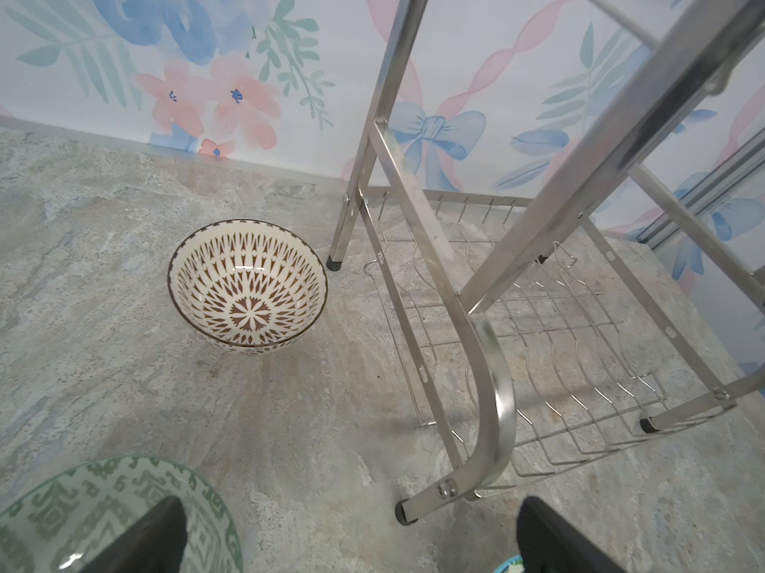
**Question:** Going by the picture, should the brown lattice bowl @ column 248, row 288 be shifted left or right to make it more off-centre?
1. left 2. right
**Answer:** 1.

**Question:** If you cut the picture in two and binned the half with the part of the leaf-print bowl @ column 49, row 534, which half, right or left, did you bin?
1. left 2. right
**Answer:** 1.

